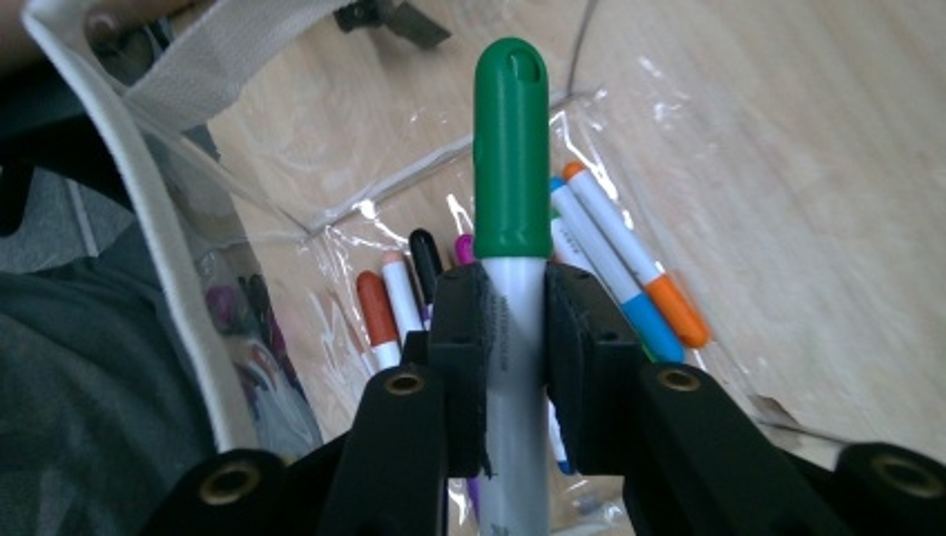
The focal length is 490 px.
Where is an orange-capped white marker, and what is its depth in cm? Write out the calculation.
Position in the image: (681, 316)
Endpoints: (566, 165), (703, 344)
Apparent span = √((703 - 566)² + (344 - 165)²) = 225 px
True span ≈ 13.4 cm
Depth = focal length × true span / apparent span = 490 × 13.4 / 225 = 29.2 cm
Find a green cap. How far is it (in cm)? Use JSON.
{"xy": [514, 139], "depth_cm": 10.8}
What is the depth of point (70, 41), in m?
0.114
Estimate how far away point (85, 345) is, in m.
0.293
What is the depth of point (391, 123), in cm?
32.9
